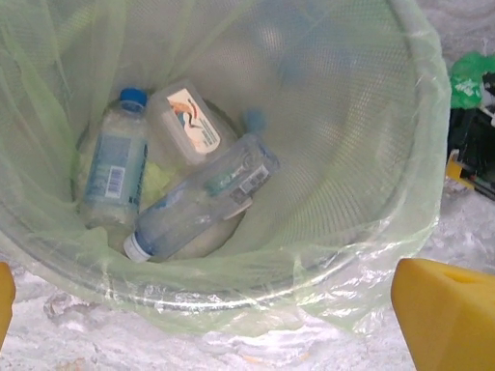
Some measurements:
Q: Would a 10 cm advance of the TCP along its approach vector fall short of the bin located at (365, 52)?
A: yes
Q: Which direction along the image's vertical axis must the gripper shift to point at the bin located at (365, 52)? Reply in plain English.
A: Camera frame says up.
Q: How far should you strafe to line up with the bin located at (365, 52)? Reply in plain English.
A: Best guess: 11.0 cm to the right.
